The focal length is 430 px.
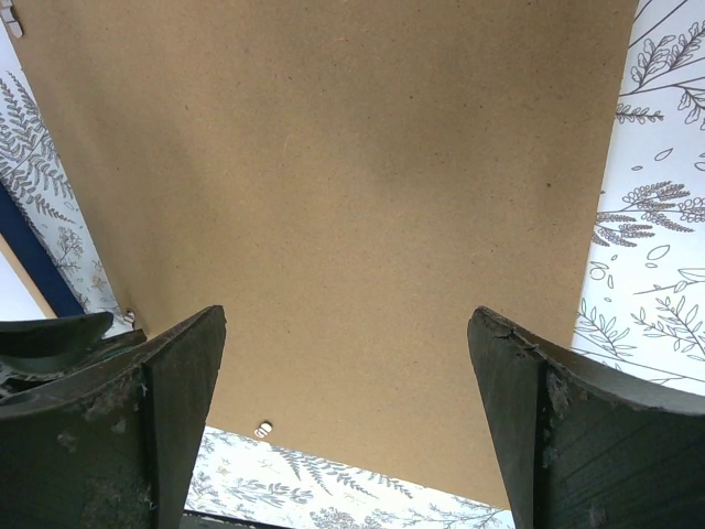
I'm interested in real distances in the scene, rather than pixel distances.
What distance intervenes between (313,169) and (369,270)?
0.06m

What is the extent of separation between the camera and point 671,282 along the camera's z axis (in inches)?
7.00

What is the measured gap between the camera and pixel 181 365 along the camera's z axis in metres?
0.11

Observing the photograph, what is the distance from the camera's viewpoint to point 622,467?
2.62 inches

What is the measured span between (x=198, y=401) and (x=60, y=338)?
0.22m

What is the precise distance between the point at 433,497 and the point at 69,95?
341 mm

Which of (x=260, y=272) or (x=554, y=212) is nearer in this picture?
(x=554, y=212)

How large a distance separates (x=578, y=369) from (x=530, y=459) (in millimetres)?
27

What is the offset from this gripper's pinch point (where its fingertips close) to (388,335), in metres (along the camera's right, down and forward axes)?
(0.023, 0.020, 0.086)

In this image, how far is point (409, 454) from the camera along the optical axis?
0.932 ft

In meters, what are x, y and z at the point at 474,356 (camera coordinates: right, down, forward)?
(0.042, 0.030, 0.145)

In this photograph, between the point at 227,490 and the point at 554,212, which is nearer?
the point at 554,212

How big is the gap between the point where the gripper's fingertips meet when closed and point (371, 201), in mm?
70

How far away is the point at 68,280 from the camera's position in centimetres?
33.8

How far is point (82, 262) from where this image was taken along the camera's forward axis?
32.0 centimetres

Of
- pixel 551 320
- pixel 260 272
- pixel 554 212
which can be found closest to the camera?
pixel 554 212

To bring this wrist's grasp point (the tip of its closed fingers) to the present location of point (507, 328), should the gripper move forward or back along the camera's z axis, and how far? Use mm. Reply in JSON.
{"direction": "back", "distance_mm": 31}

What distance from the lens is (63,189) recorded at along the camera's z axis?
11.35 inches

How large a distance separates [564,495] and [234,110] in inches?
7.56

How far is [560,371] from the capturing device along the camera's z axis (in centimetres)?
8.8

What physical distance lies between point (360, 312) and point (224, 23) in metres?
0.15

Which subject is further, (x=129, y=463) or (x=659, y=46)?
(x=659, y=46)

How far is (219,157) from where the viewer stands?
21.7cm

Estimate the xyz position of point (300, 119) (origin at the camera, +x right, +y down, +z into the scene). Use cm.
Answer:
(-2.2, -6.5, 19.2)

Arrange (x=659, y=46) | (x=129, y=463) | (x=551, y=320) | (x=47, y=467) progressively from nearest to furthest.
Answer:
1. (x=47, y=467)
2. (x=129, y=463)
3. (x=659, y=46)
4. (x=551, y=320)

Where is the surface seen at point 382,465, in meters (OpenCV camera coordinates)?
(0.023, 0.140, 0.301)

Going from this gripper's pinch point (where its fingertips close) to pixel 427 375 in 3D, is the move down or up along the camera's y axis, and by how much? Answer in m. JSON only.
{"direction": "down", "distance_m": 0.043}
